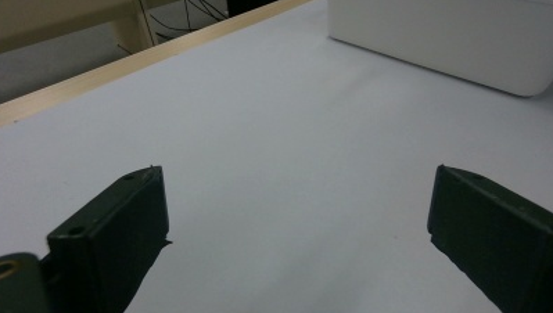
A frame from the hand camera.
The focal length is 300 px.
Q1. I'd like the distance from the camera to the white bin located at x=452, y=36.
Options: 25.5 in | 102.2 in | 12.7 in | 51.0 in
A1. 12.7 in

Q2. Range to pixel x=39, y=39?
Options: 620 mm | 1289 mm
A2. 1289 mm

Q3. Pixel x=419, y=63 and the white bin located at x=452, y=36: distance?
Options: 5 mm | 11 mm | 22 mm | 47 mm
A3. 47 mm

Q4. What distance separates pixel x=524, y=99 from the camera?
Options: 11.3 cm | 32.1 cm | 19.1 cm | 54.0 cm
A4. 32.1 cm

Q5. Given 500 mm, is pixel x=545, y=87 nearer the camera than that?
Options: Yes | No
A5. Yes

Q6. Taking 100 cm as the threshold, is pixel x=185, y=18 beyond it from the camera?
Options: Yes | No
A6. Yes

